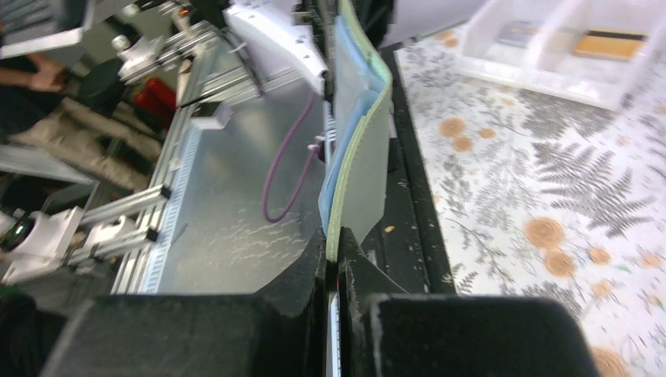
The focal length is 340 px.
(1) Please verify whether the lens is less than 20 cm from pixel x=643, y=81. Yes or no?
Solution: No
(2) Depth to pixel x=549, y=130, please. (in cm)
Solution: 46.8 cm
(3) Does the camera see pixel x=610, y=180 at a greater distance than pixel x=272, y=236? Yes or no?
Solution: No
